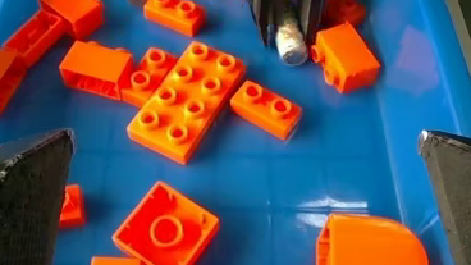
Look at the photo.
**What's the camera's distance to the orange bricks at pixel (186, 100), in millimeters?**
226 mm or so.

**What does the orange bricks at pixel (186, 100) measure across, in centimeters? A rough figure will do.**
3 cm, roughly.

